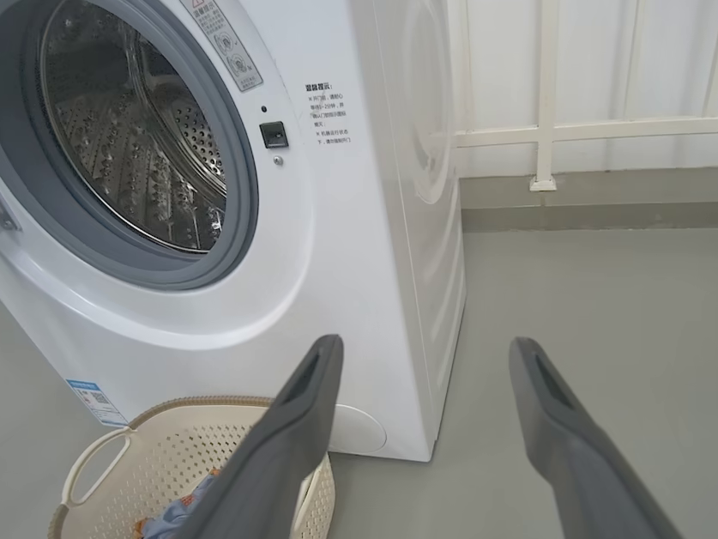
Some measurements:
Q1. How far off is the white railing at (636, 125) from whoever took this picture, in inches? Round it. Spell it out.
A1. thirty-seven inches

Q2. I'd like the distance from the camera to the basket at (122, 495). (Unit: inches) Round it. Spell it out.
A2. twenty-one inches

Q3. Tell me the depth offset from the spot at pixel (202, 450) to the spot at pixel (557, 211). (Unit: inches) Round it. Spell it out.
A3. sixteen inches

Q4. Check whether the distance from the camera to the spot at pixel (678, 27) is below 10 inches. Return a boolean.
A4. false

Q5. Give the depth of the spot at pixel (41, 515) relative to the camera. (Unit: inches) Round it. Spell it out.
A5. twenty-five inches

Q6. Please compute the straight-line distance between the basket at (122, 495) and the white railing at (636, 125). (Unit: inches) Round it. Spell it out.
A6. forty-seven inches

Q7. Camera distance of the spot at pixel (346, 245), in inches? Round it. Spell it out.
A7. sixteen inches

